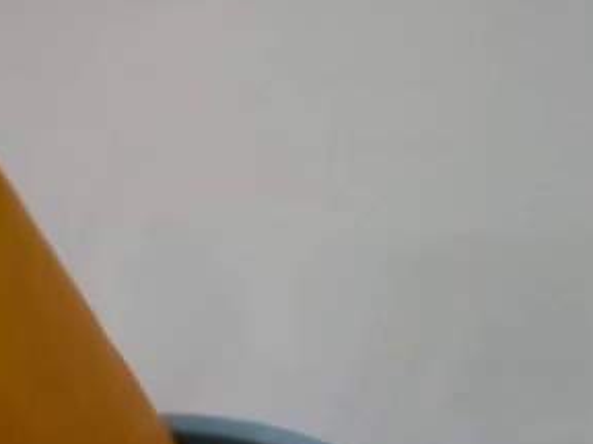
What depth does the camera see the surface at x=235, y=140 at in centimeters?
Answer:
43.6
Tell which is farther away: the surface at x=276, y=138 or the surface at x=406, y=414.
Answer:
surface at x=276, y=138
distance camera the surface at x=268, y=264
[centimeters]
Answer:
39.1
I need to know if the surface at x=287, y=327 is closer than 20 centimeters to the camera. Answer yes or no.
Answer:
No
